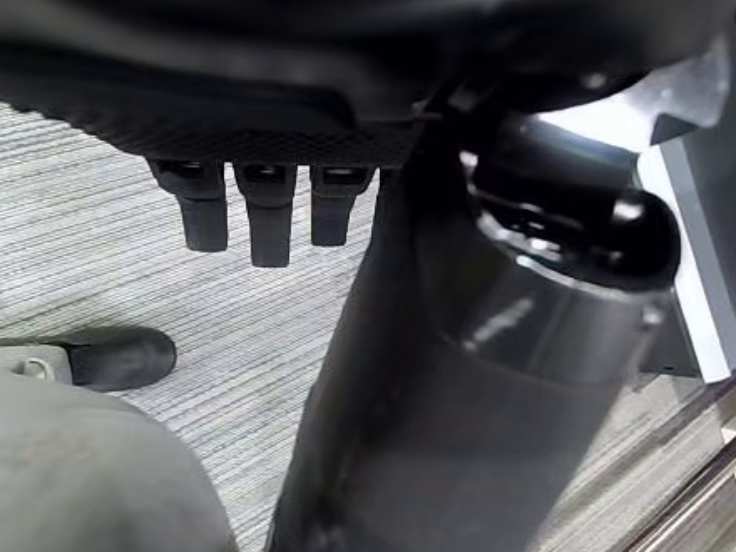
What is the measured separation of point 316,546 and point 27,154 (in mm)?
597

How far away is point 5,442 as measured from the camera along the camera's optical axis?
13.8 cm

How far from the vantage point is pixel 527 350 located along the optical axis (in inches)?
2.66

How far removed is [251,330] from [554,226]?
604 millimetres

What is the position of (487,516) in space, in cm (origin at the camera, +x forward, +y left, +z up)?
(8.2, -1.8, -3.7)

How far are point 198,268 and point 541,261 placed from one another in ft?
1.954

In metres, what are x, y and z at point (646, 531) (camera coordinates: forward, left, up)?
(0.578, -0.295, -0.272)

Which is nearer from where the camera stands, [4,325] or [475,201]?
[475,201]

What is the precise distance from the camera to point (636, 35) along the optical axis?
55mm

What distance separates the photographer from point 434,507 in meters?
0.084

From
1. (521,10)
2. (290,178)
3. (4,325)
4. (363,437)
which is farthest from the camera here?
(4,325)

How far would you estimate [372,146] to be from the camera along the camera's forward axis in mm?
75

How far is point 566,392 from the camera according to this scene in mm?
70

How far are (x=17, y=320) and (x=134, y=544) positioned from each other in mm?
527

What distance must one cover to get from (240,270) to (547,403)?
0.595 metres

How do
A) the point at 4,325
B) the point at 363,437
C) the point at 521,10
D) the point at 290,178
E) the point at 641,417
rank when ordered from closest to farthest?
the point at 521,10 → the point at 363,437 → the point at 290,178 → the point at 4,325 → the point at 641,417

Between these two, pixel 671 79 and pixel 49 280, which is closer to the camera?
pixel 671 79

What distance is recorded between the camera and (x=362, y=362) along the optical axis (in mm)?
84

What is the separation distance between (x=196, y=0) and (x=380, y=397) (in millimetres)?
60

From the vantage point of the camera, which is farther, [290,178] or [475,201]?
[290,178]

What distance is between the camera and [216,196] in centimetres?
13.6

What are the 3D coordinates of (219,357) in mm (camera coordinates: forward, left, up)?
(626, 185, -101)

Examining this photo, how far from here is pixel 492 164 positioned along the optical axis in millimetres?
69
